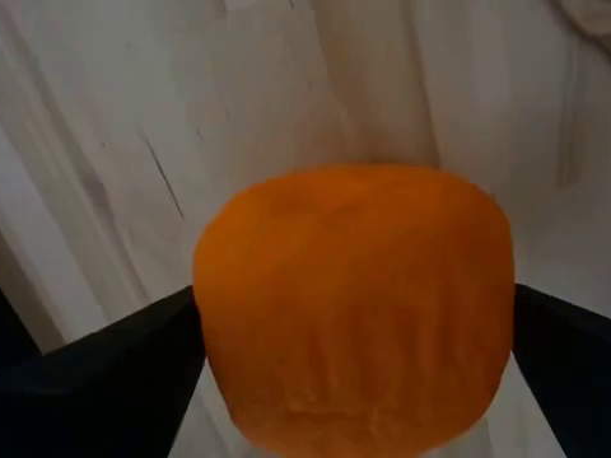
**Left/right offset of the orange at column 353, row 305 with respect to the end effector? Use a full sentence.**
Seen from the wrist camera, the orange at column 353, row 305 is offset from the fingertips by 0.6 centimeters left.

